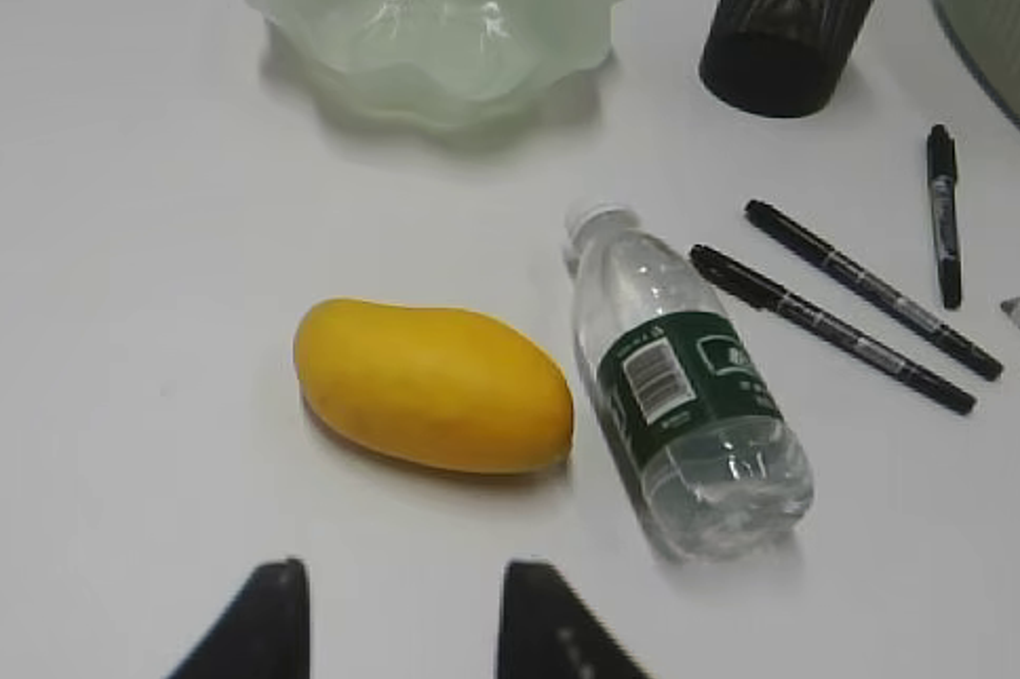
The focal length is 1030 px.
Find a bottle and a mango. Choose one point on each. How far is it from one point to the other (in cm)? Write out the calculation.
Bottle: pixel (681, 395), depth ≈ 38.8 cm
Mango: pixel (433, 386), depth ≈ 39.2 cm
Offset in the image plane ≈ 9.3 cm
Depth offset = 39.2 - 38.8 = 0.4 cm
Total distance = √(offset in the image plane² + depth offset²) = √(9.3² + 0.4²) = 9.3 cm
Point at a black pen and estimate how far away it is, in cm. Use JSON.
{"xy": [816, 317], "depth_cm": 48.1}
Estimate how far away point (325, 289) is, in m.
0.489
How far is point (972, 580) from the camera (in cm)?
40.1
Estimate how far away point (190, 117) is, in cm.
57.1
